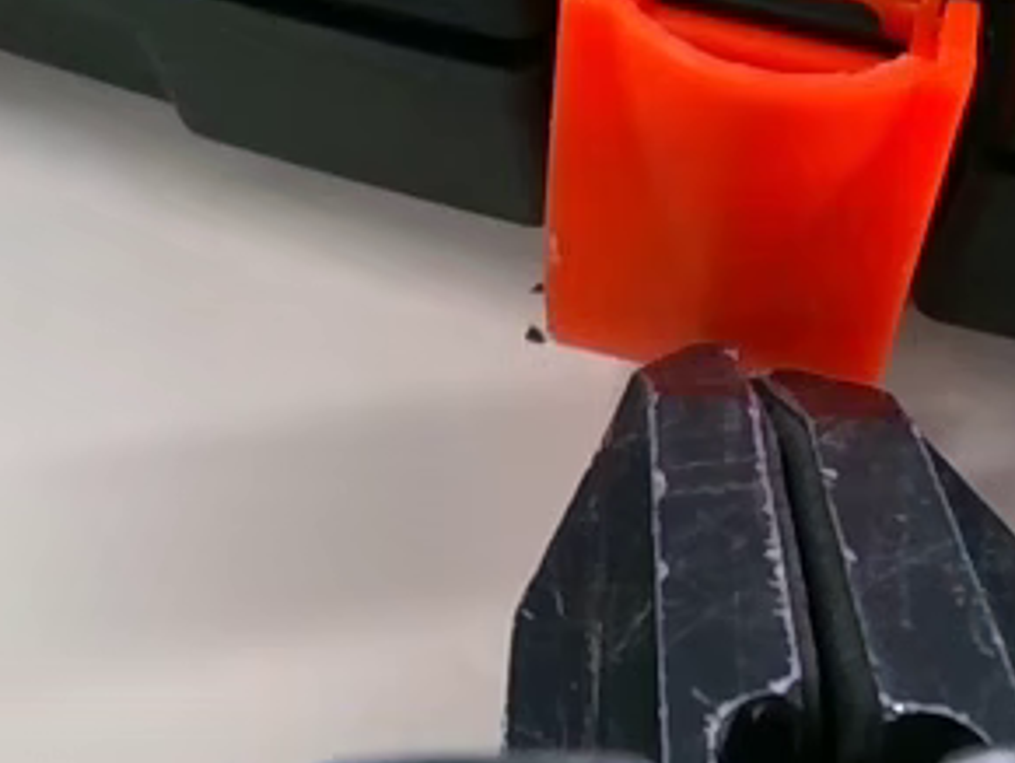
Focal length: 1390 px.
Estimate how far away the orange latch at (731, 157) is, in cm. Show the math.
True size ≈ 2.8 cm
Opposite edges: (551, 118), (934, 202)
Size in the image = sqrt((934 - 551)^2 + (202 - 118)^2) = 392 px
Depth = focal length * true size / size in the image = 1390 * 2.8 / 392 = 9.9 cm
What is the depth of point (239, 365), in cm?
12.8
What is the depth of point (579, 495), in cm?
8.0
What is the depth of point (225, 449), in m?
0.123
